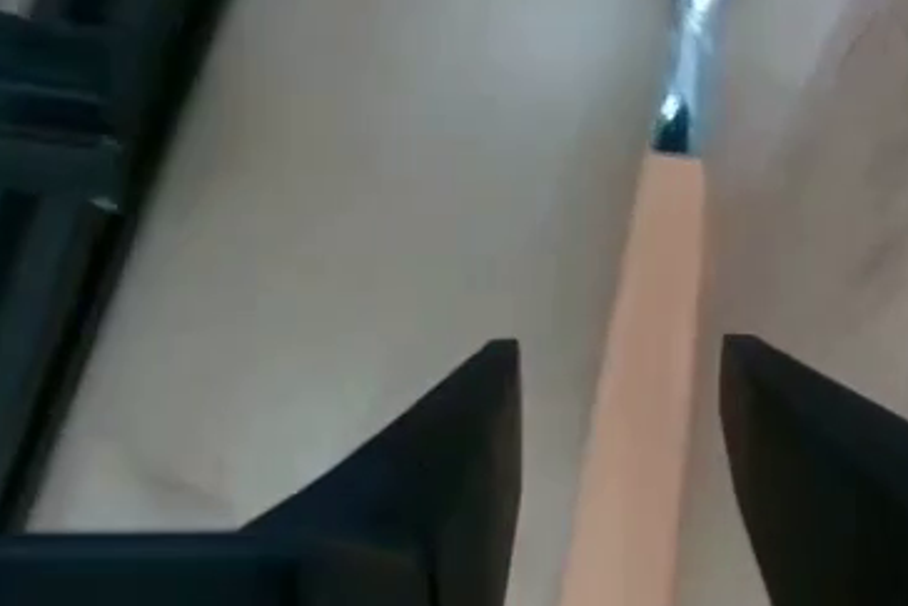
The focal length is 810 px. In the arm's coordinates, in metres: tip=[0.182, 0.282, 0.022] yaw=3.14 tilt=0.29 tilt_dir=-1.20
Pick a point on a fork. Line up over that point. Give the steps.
Fork: at (657, 275)
Going straight down, the gripper lands at: (621, 339)
Error right in the image ≈ 0.006 m
Error up in the image ≈ 0.010 m
Image right, in the arm's axes = (cos(yaw), sin(yaw)) = (cos(3.14), sin(3.14)) = (-1.000, 0.002)
Image up, in the arm's axes = (-sin(yaw), cos(yaw)) = (-0.002, -1.000)
Move = error right * image right + error up * image up = 0.006 * (-1.000, 0.002) + 0.010 * (-0.002, -1.000) = (-0.006, -0.010) m
Target = tip + move = (0.182, 0.282) + (-0.006, -0.010) = (0.176, 0.272) m
Distance to move = sqrt((-0.006)^2 + (-0.010)^2) = 0.012 m
Lined up before moving (within 0.02 m)? 0.012 < 0.02, so yes
